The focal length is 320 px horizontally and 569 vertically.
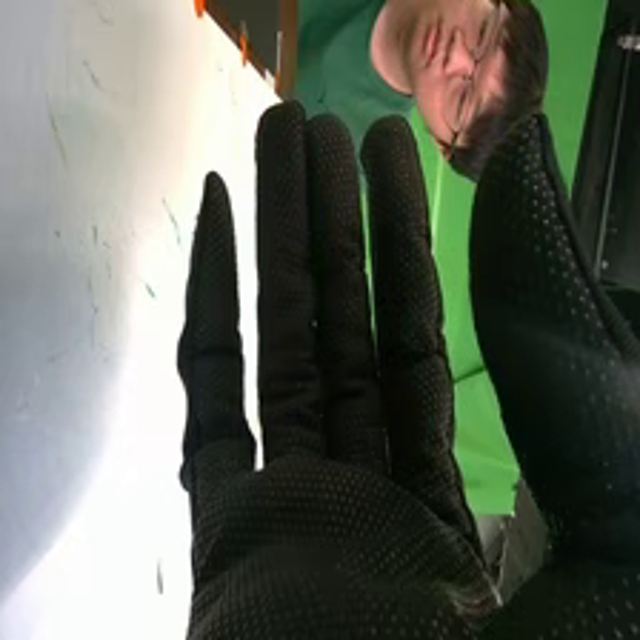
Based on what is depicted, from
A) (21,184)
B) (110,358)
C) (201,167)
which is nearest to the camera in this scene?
(21,184)

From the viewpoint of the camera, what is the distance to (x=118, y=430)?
0.14m

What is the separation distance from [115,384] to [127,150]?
57mm

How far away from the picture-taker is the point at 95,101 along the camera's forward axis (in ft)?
0.39

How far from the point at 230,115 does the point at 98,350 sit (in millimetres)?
157

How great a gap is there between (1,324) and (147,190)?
2.79 inches

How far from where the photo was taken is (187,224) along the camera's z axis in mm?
193

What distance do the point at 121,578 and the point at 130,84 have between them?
0.416 ft

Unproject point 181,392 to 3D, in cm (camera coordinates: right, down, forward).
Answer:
(-8.7, 2.6, 19.8)

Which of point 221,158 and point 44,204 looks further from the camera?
point 221,158

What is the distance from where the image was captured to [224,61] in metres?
0.23

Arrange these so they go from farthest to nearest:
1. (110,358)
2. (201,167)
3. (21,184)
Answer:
(201,167), (110,358), (21,184)

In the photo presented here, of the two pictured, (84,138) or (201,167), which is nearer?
(84,138)

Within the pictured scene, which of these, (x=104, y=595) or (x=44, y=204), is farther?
(x=104, y=595)

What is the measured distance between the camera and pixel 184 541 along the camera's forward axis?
21.2 centimetres

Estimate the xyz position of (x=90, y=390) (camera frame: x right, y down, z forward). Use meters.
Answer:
(-0.090, 0.016, 0.124)

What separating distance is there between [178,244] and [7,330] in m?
0.10

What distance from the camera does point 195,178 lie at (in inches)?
7.86

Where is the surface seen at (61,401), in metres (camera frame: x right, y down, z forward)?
(-0.091, 0.016, 0.111)

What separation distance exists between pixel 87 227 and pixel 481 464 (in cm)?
186.9

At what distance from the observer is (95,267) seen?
0.12m

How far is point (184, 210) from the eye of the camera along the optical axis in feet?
0.62

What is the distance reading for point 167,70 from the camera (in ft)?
0.53
